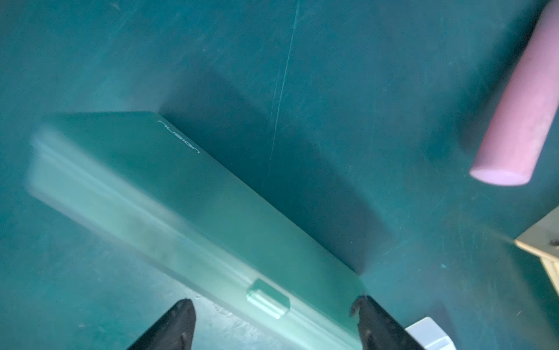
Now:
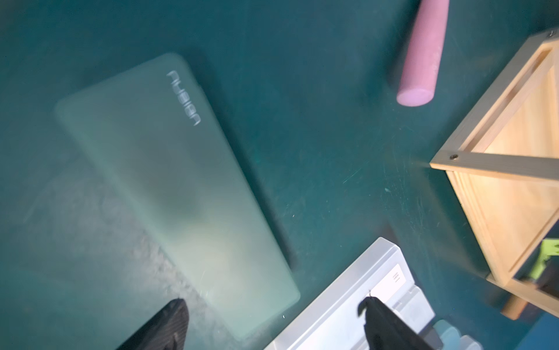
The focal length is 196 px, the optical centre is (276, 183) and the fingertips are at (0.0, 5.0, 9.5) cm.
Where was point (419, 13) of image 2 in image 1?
[522, 64]
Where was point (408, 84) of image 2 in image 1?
[490, 161]
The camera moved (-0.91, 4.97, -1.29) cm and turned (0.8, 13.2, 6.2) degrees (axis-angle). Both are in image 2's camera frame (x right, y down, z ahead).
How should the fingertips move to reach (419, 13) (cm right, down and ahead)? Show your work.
In image 1: (522, 64)
Lens distortion: small, but non-square pixels can throw off triangulation
Estimated depth ≈ 15.3 cm
Right of the camera ≈ 11.2 cm
Down from the camera ≈ -12.5 cm
Offset = (right, down, depth) - fingertips = (11.2, -12.5, 15.3) - (0.0, 5.0, 9.5) = (11.2, -17.5, 5.8) cm
Between the fingers? no
